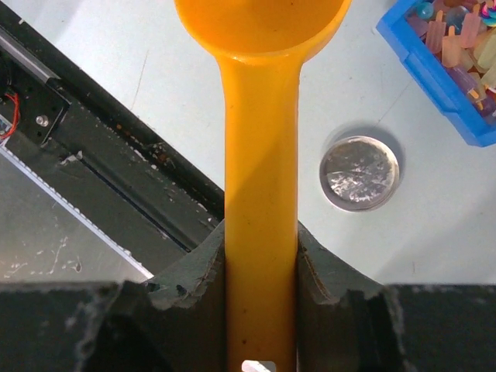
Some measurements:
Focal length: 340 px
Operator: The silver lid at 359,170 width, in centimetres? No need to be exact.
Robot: Roughly 9 cm
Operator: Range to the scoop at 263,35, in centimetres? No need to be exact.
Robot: Roughly 10 cm
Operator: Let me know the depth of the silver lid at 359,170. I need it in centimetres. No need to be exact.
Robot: Roughly 38 cm
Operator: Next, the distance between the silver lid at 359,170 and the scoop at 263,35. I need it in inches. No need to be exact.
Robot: Roughly 12 in
